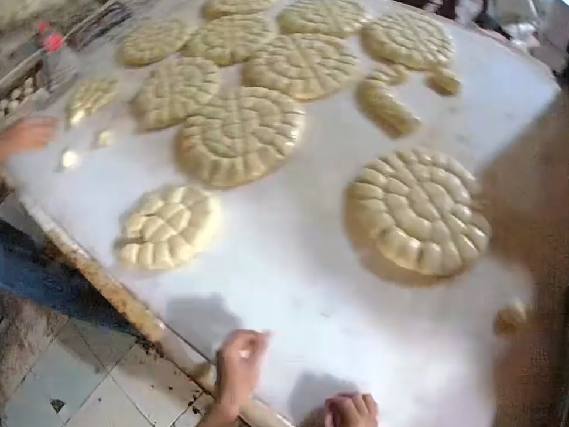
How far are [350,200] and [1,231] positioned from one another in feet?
6.015

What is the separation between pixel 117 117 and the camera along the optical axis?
87.6 centimetres

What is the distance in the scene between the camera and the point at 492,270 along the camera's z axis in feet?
1.746

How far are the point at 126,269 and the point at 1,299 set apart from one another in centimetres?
168.4

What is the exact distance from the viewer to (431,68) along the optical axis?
81.5cm

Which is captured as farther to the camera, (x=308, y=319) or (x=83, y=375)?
(x=83, y=375)

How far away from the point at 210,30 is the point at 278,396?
1006mm

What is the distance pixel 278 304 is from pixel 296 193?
20.2cm

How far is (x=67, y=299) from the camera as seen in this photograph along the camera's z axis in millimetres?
1596

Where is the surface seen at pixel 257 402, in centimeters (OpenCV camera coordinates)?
(-3.8, 28.1, 48.6)

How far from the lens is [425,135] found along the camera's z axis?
28.70 inches

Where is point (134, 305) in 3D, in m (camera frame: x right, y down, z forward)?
(-0.275, 0.163, 0.604)

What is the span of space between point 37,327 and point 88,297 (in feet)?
1.385

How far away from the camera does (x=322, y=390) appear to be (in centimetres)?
49.2

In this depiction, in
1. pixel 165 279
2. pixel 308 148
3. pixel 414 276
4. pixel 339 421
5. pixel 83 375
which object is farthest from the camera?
pixel 83 375

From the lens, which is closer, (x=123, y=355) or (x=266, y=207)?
(x=266, y=207)

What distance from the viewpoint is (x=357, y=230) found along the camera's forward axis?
1.978ft

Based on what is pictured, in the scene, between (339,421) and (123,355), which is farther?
(123,355)

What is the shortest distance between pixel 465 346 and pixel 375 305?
16.5 centimetres

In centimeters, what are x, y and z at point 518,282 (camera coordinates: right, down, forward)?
(40.2, 9.8, 51.2)

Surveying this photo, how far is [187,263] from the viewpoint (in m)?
0.631

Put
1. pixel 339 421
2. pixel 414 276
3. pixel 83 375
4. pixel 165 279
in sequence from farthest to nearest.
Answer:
pixel 83 375
pixel 165 279
pixel 414 276
pixel 339 421

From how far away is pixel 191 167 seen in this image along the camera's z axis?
72.3 centimetres
